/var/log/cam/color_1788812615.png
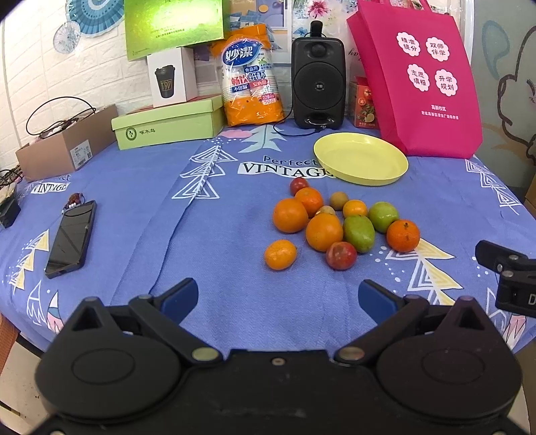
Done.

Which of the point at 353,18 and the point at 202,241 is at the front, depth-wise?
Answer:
The point at 202,241
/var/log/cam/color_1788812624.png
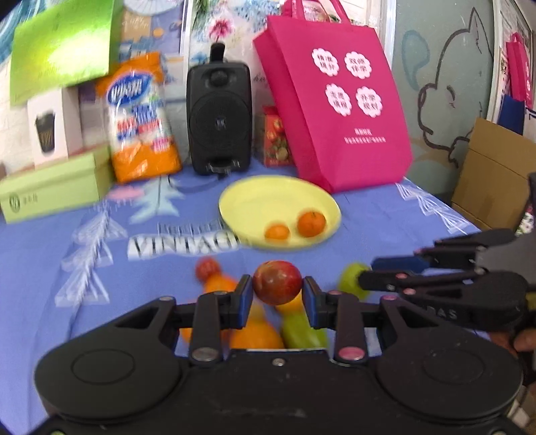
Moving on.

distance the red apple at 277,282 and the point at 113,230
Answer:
0.316m
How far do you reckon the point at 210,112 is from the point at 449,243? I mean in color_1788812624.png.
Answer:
0.436m
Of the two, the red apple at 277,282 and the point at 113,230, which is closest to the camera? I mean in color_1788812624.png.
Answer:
The red apple at 277,282
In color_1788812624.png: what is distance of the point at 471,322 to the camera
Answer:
0.105m
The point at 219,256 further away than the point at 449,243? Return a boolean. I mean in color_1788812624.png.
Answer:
True
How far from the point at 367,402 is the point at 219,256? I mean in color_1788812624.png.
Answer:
0.282m
